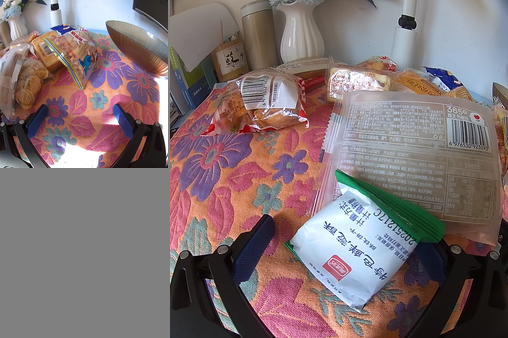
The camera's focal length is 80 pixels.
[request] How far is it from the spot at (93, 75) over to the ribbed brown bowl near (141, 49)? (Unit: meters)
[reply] 0.101 meters.
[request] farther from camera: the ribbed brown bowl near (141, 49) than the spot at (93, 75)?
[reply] No.
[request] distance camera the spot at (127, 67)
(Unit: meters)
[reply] 0.163 meters.
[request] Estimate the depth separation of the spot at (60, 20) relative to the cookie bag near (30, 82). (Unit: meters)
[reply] 0.139 meters.
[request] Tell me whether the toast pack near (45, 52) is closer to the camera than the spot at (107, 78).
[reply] Yes.
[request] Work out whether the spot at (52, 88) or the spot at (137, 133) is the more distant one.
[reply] The spot at (52, 88).
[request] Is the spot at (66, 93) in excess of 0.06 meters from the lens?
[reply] Yes.
